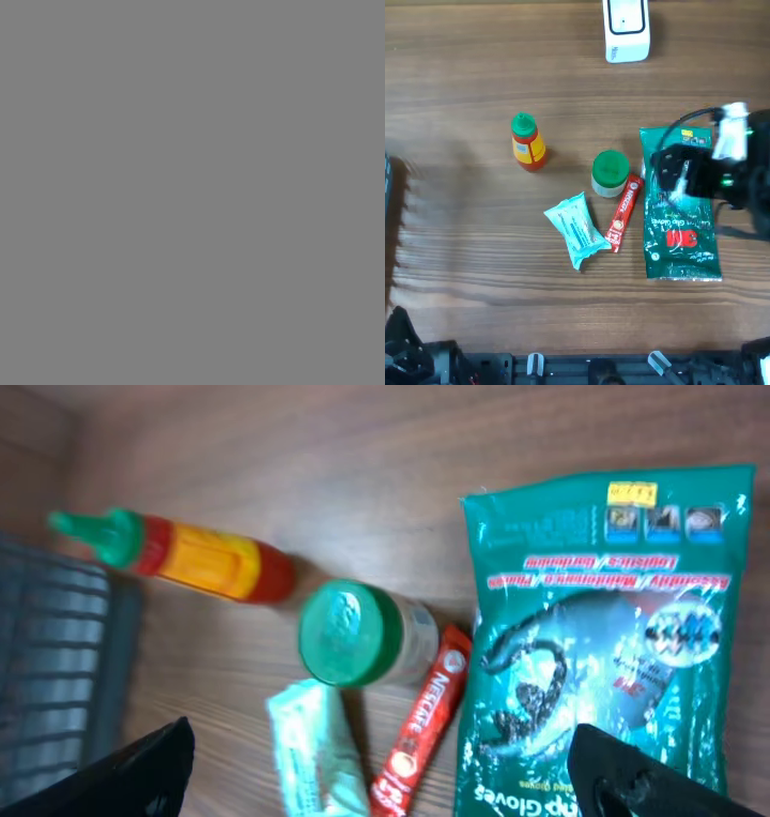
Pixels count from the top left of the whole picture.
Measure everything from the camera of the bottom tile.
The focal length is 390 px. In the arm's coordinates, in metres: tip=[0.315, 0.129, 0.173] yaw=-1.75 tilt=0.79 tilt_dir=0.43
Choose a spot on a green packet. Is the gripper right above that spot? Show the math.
Green packet: pixel (602, 627)
Where the gripper would land: (511, 707)
Offset right in the image ≈ 0.047 m
Offset up in the image ≈ 0.042 m
Image right, in the arm's axes = (cos(yaw), sin(yaw)) = (cos(-1.75), sin(-1.75)) = (-0.178, -0.984)
Image up, in the arm's axes = (-sin(yaw), cos(yaw)) = (0.984, -0.178)
Move = offset right · image right + offset up · image up = 0.047 · (-0.178, -0.984) + 0.042 · (0.984, -0.178) = (0.033, -0.054) m
Target = tip + move = (0.315, 0.129) + (0.033, -0.054) = (0.348, 0.075) m
Length of the move = √(0.033² + (-0.054)²) = 0.063 m
Lined up (within 0.02 m)? 0.063 ≥ 0.02, so no
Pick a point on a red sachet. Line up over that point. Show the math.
Red sachet: pixel (421, 721)
Where the gripper would land: (511, 707)
Offset right in the image ≈ -0.070 m
Offset up in the image ≈ -0.015 m
Image right, in the arm's axes = (cos(yaw), sin(yaw)) = (cos(-1.75), sin(-1.75)) = (-0.178, -0.984)
Image up, in the arm's axes = (-sin(yaw), cos(yaw)) = (0.984, -0.178)
Move = offset right · image right + offset up · image up = -0.070 · (-0.178, -0.984) + (-0.015) · (0.984, -0.178) = (-0.002, 0.072) m
Target = tip + move = (0.315, 0.129) + (-0.002, 0.072) = (0.313, 0.201) m
Length of the move = √((-0.002)² + 0.072²) = 0.072 m
Lined up before moving (within 0.02 m)? 0.072 ≥ 0.02, so no
